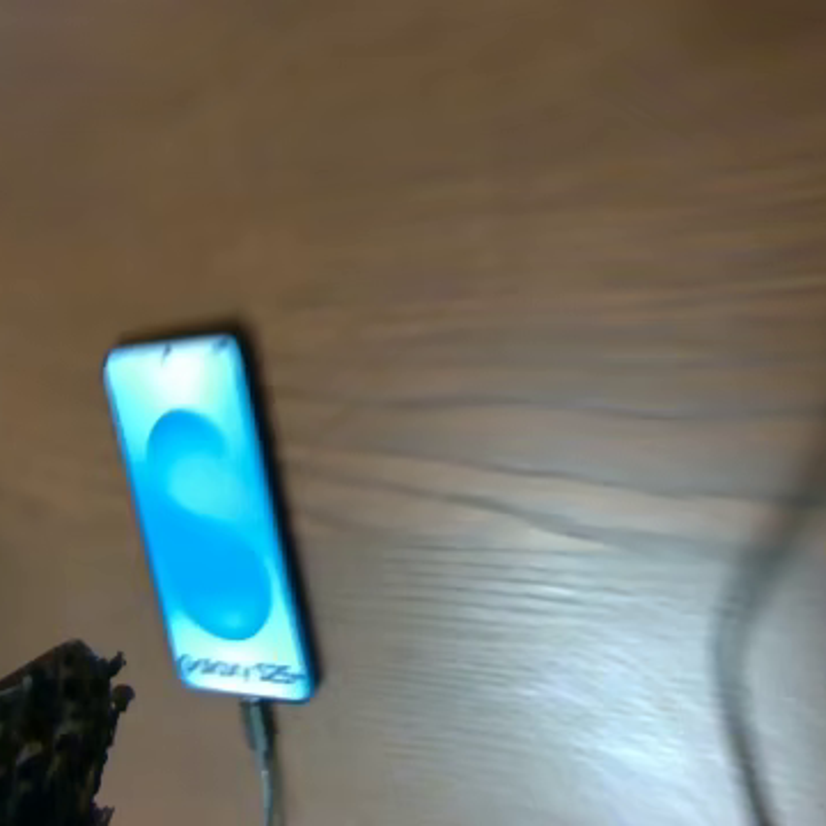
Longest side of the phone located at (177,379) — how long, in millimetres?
Approx. 157 mm
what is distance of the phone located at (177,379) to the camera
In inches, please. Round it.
Approx. 12 in
